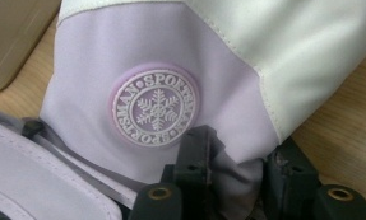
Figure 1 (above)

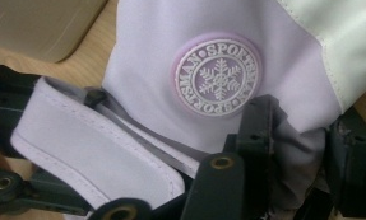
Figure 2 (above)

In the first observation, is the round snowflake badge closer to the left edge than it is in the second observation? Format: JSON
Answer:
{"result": "yes"}
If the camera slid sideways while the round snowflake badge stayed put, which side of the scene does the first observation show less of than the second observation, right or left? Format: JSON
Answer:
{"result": "left"}
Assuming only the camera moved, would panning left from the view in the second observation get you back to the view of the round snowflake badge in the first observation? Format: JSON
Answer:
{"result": "no"}
